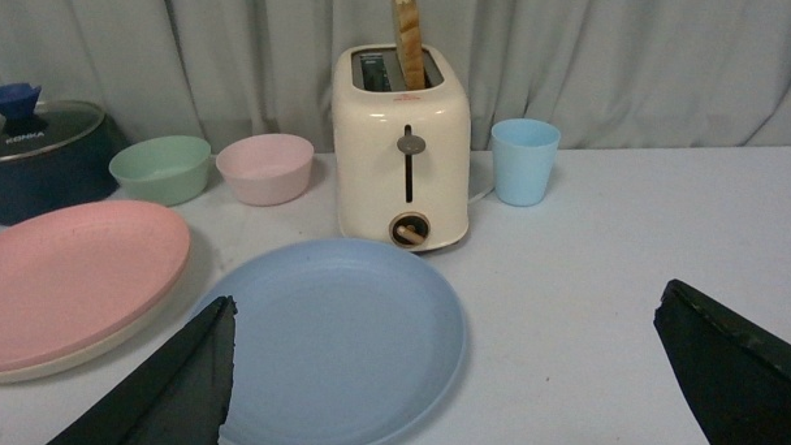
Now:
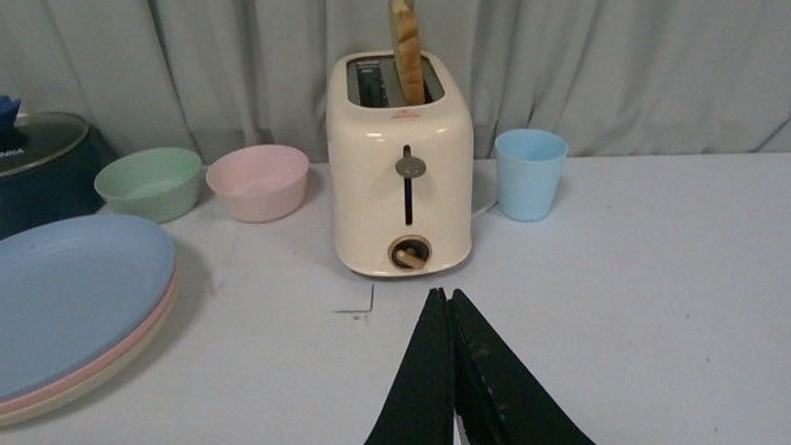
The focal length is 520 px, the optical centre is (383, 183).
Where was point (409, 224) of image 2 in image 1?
[409, 201]
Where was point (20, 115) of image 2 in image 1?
[39, 102]
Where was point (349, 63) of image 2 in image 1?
[353, 54]
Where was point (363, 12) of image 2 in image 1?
[367, 7]
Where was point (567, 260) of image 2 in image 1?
[560, 241]
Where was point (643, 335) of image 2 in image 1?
[630, 307]
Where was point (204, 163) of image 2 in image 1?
[214, 150]
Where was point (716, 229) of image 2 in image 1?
[702, 215]
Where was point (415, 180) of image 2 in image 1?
[415, 157]
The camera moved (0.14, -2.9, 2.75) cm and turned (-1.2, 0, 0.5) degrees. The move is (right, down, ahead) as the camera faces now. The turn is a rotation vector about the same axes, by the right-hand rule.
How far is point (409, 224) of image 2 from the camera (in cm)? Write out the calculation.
In image 1: (409, 201)
Lens distortion: small
Corrected for the turn = (409, 201) rotated by (1.2, 0, -0.5) degrees = (409, 190)
Parallax in y = 190 − 224 = -34 px
Pixels from centre = 190 − 183 = 7 px
Depth = (focal length × move down − pixels from centre × move ahead) / parallax = (520 × (-2.9) − 7 × 2.75) / (-34) = (-1508 − 19.25) / (-34) = -1527.25 / (-34) = 44.9 cm
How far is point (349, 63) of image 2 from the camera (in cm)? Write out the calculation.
In image 1: (353, 54)
Lens distortion: small
Corrected for the turn = (353, 54) rotated by (1.2, 0, -0.5) degrees = (352, 43)
Parallax in y = 43 − 63 = -20 px
Pixels from centre = 43 − 183 = -140 px
Depth = (focal length × move down − pixels from centre × move ahead) / parallax = (520 × (-2.9) − (-140) × 2.75) / (-20) = (-1508 − (-385)) / (-20) = -1123 / (-20) = 56.1 cm
